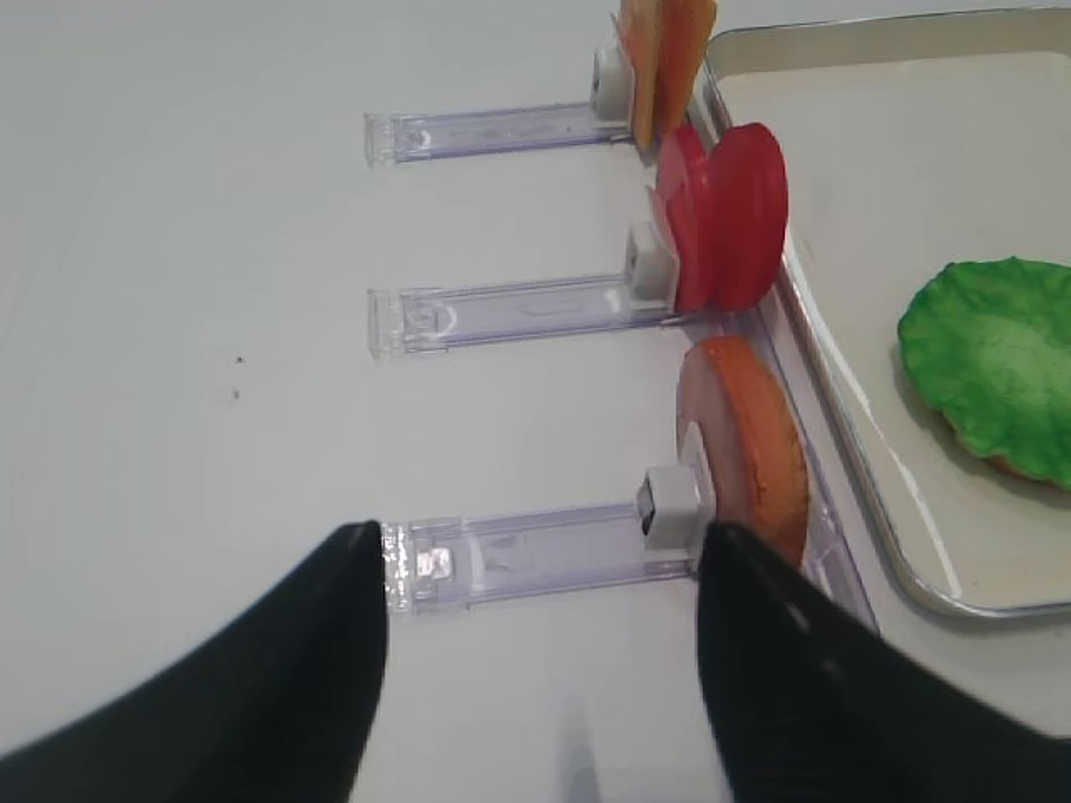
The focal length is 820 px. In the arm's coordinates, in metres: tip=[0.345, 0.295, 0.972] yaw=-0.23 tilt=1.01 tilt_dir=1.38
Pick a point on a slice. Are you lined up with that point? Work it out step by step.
Slice: at (983, 333)
Where the gripper would land if lowered vertically: (569, 794)
Gap right in the picture ≈ 0.189 m
Gap up in the picture ≈ 0.178 m
Picture right, in the arm's axes = (cos(yaw), sin(yaw)) = (cos(-0.23), sin(-0.23)) = (0.974, -0.228)
Picture up, in the arm's axes = (-sin(yaw), cos(yaw)) = (0.228, 0.974)
Move = gap right · picture right + gap up · picture up = 0.189 · (0.974, -0.228) + 0.178 · (0.228, 0.974) = (0.225, 0.130) m
Goal = tip + move = (0.345, 0.295) + (0.225, 0.130) = (0.570, 0.425) m
Length of the move = √(0.225² + 0.130²) = 0.260 m
Lined up (within 0.02 m)? 0.260 ≥ 0.02, so no
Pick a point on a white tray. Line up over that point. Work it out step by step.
White tray: at (921, 126)
Where the gripper would land if lowered vertically: (569, 794)
Gap right in the picture ≈ 0.212 m
Gap up in the picture ≈ 0.339 m
Picture right, in the arm's axes = (cos(yaw), sin(yaw)) = (cos(-0.23), sin(-0.23)) = (0.974, -0.228)
Picture up, in the arm's axes = (-sin(yaw), cos(yaw)) = (0.228, 0.974)
Move = gap right · picture right + gap up · picture up = 0.212 · (0.974, -0.228) + 0.339 · (0.228, 0.974) = (0.284, 0.282) m
Goal = tip + move = (0.345, 0.295) + (0.284, 0.282) = (0.629, 0.577) m
Length of the move = √(0.284² + 0.282²) = 0.400 m
Lined up before the move (within 0.02 m)? 0.400 ≥ 0.02, so no
